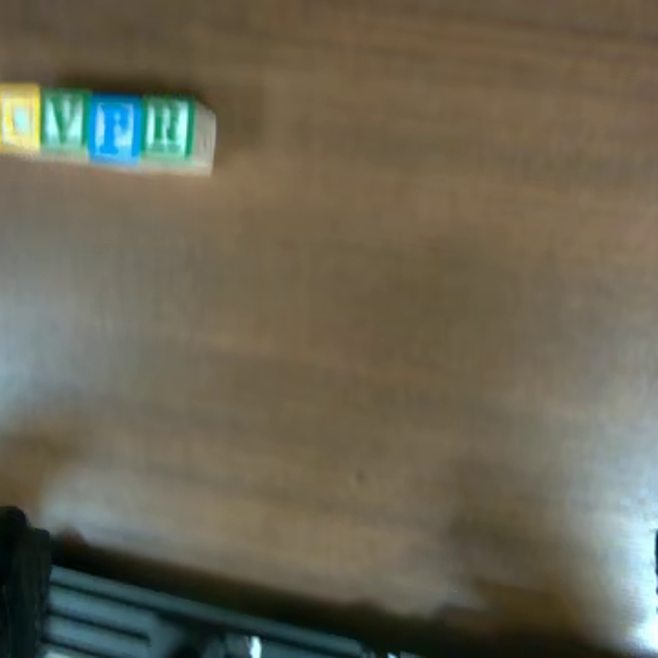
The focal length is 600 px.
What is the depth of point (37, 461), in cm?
38.4
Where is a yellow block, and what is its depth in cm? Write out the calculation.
Pixel: (17, 97)
Endpoints: (16, 84), (16, 152)
Span in the image = 152 - 84 = 68 px
Real span ≈ 3.7 cm
Distance = focal length * real span / span in the image = 600 * 3.7 / 68 = 32.6 cm
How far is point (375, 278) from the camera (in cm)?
33.0
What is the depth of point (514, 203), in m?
0.312
